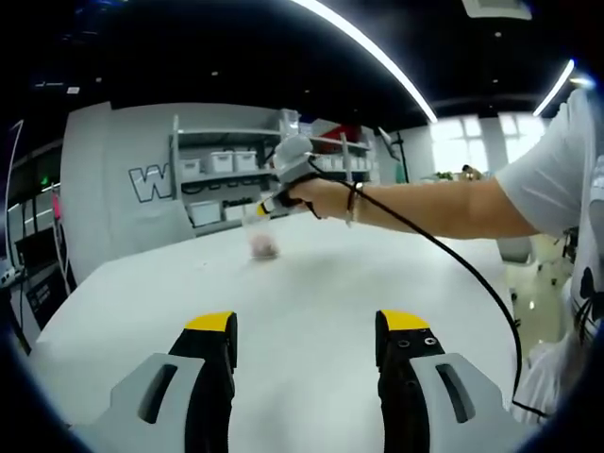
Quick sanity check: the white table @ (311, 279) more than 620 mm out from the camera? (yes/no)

No

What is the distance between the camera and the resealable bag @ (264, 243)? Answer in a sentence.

The depth of the resealable bag @ (264, 243) is 456 mm.

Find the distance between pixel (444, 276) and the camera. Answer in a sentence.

The range from the camera to pixel (444, 276) is 255 mm.

